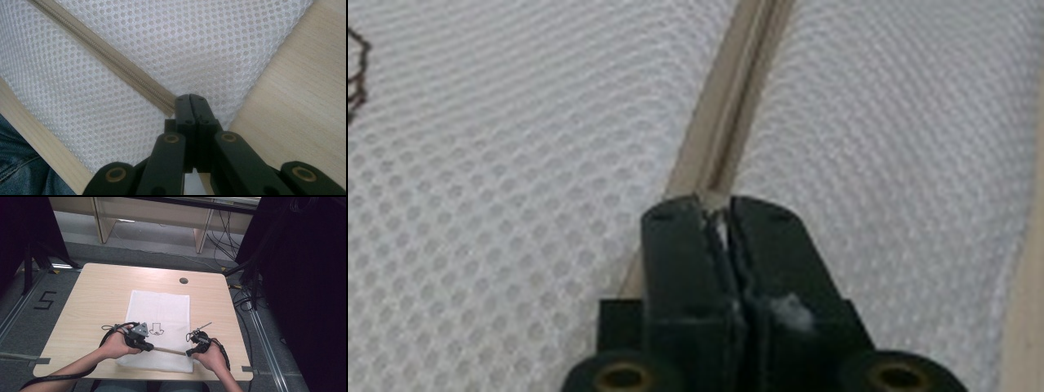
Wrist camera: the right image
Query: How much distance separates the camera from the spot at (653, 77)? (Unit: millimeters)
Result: Around 176 millimeters.
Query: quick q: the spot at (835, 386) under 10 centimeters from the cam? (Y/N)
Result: Y
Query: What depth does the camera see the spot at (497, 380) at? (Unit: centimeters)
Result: Depth: 13.4 centimeters.
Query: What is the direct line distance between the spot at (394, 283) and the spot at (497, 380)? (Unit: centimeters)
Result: About 3.0 centimeters apart.
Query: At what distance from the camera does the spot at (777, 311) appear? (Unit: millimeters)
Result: It's roughly 81 millimeters from the lens.
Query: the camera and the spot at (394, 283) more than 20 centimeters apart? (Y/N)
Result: N
